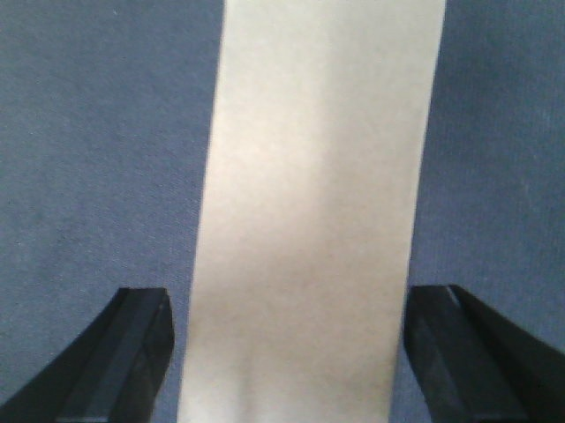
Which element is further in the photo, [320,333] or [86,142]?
[86,142]

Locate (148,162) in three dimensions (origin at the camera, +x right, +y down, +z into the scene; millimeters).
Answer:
(-85, -22, 280)

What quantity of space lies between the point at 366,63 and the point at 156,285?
215 millimetres

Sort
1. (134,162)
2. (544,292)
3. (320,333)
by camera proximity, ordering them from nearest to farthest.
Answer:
1. (320,333)
2. (544,292)
3. (134,162)

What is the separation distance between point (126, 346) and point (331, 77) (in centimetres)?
8.2

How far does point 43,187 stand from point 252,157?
229 millimetres

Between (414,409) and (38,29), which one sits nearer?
(414,409)

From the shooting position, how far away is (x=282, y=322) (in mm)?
110

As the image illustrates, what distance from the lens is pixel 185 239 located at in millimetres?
277

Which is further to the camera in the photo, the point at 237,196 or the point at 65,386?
the point at 237,196

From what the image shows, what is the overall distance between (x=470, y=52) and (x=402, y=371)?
0.183 meters

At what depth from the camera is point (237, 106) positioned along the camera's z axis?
0.394 ft

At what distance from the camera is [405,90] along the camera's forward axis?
0.114 metres

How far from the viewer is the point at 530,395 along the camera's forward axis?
6.8 centimetres

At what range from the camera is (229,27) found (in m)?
0.118

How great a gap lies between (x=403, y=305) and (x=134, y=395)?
0.212ft

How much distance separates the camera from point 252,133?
12.1 centimetres

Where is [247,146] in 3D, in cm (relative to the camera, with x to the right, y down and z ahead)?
(-0.9, -1.4, 12.0)

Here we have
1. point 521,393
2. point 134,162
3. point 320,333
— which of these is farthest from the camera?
point 134,162

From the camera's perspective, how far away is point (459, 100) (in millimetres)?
248

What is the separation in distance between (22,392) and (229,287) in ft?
0.168

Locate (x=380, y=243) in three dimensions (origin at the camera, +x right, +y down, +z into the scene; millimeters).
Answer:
(25, 12, 111)

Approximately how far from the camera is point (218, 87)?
0.119m
